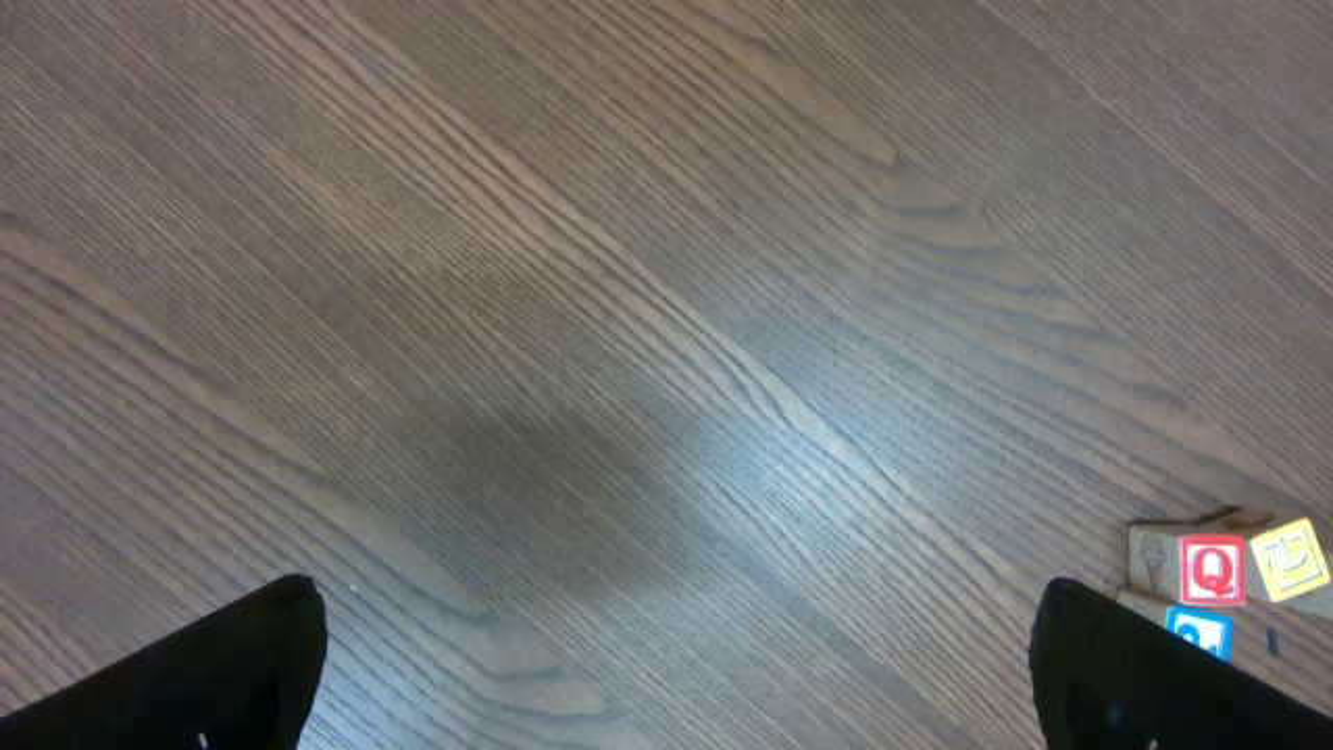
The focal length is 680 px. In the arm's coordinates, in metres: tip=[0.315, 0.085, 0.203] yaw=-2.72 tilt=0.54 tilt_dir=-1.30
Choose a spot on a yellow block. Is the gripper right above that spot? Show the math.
Yellow block: at (1284, 548)
Spot straight below the gripper: (623, 488)
Error right in the image ≈ 0.292 m
Error up in the image ≈ -0.024 m
Image right, in the arm's axes = (cos(yaw), sin(yaw)) = (cos(-2.72), sin(-2.72)) = (-0.912, -0.409)
Image up, in the arm's axes = (-sin(yaw), cos(yaw)) = (0.409, -0.912)
Move = error right × image right + error up × image up = 0.292 × (-0.912, -0.409) + (-0.024) × (0.409, -0.912) = (-0.276, -0.098) m
New position = tip + move = (0.315, 0.085) + (-0.276, -0.098) = (0.039, -0.013) m
Length of the move = √((-0.276)² + (-0.098)²) = 0.293 m
Lined up (within 0.02 m)? 0.293 ≥ 0.02, so no
